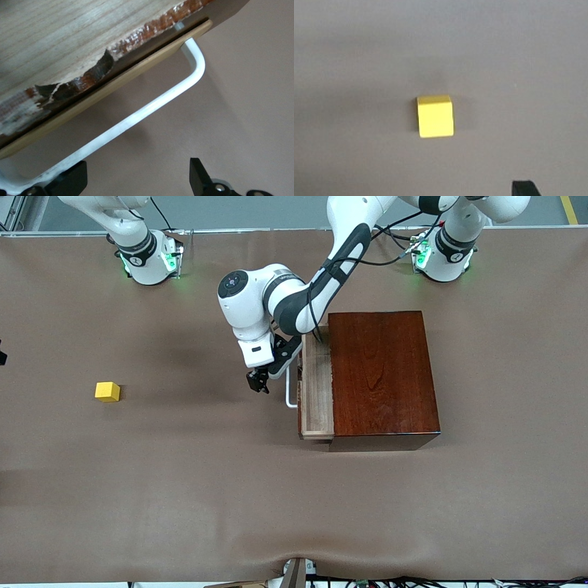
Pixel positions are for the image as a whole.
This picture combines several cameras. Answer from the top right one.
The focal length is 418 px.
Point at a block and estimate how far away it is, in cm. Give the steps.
Location: (435, 116)
Endpoints: (416, 117), (453, 115)
Apparent span = √((453 − 416)² + (117 − 115)²) = 37 px
True span ≈ 5.3 cm
Depth = focal length × true span / apparent span = 418 × 5.3 / 37 = 59.9 cm
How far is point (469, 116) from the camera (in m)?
0.650
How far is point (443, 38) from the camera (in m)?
0.635
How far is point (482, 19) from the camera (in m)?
0.632
